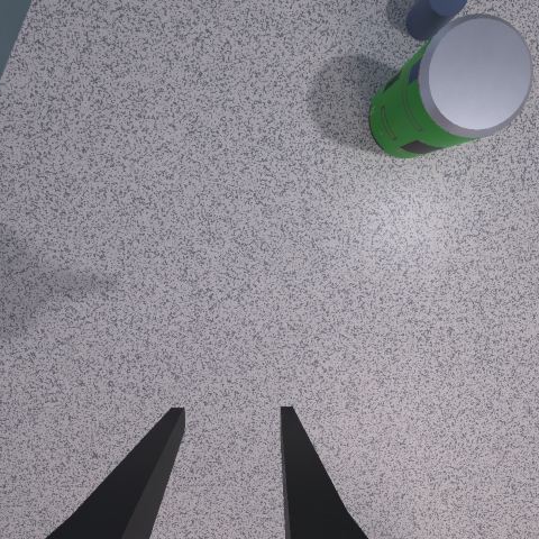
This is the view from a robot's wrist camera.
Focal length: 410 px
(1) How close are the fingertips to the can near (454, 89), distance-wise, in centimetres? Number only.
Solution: 20.8
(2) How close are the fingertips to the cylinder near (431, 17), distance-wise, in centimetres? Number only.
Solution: 31.2
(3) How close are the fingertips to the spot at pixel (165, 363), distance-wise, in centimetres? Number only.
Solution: 26.3
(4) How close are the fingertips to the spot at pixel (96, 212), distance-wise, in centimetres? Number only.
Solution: 27.8
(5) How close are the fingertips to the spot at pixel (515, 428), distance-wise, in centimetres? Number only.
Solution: 37.9
